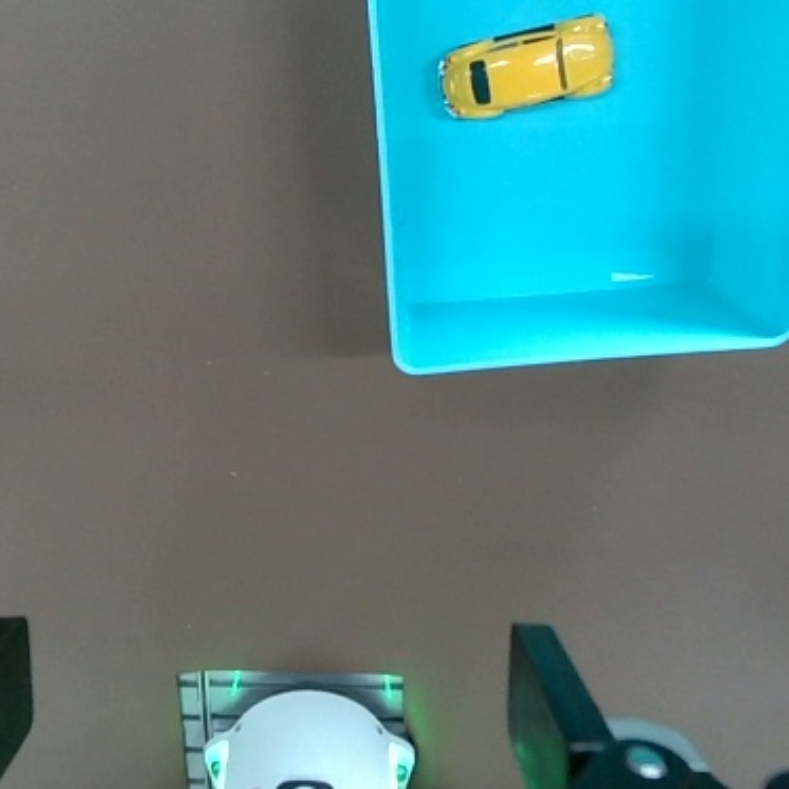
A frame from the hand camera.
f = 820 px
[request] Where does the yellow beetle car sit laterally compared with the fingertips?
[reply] About 118 millimeters right, I think.
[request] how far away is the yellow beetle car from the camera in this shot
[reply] Looks like 496 millimeters.
